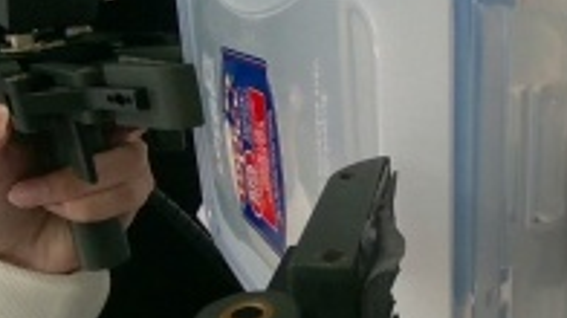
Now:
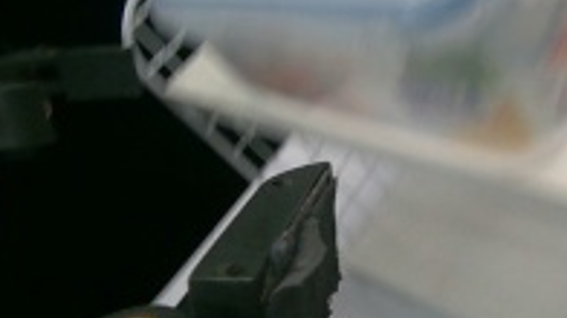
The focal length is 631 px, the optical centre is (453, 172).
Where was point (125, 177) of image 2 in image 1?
hidden
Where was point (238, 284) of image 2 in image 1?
on the gripper
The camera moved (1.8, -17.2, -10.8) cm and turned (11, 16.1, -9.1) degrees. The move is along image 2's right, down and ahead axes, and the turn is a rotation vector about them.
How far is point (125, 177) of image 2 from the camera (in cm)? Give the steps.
Same point in image 1: hidden, so can't triangulate
Depth by eye ≈ 109.9 cm
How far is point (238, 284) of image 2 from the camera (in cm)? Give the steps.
Same point in image 1: it moves with the camera, so can't triangulate
Depth by eye ≈ 6.9 cm
